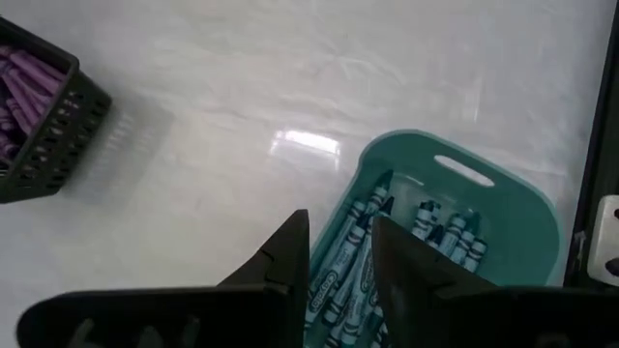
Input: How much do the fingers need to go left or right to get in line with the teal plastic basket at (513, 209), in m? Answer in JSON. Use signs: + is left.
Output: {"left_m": -0.096}
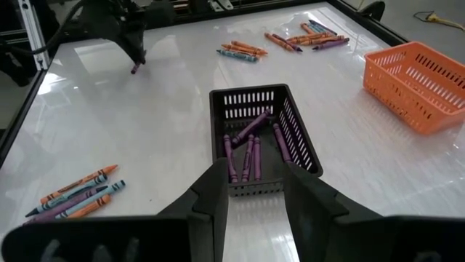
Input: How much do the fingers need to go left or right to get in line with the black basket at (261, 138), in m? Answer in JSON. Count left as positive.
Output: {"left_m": -0.029}
